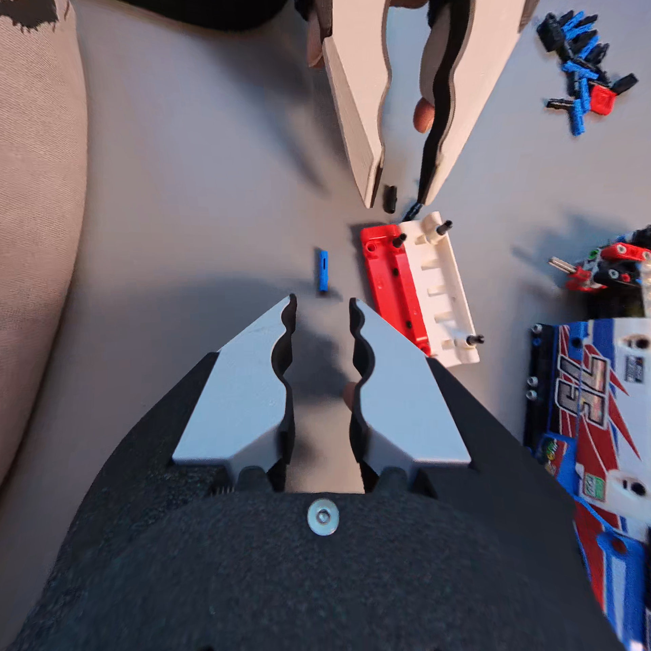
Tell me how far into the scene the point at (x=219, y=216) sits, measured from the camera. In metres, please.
about 0.161 metres

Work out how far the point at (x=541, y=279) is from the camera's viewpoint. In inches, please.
about 6.9 inches

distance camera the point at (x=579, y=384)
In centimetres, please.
about 14.5 centimetres

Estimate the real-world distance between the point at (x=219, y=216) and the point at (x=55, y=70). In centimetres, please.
about 10.7 centimetres

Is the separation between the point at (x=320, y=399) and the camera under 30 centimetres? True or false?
true

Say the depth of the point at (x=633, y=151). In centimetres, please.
about 19.4 centimetres

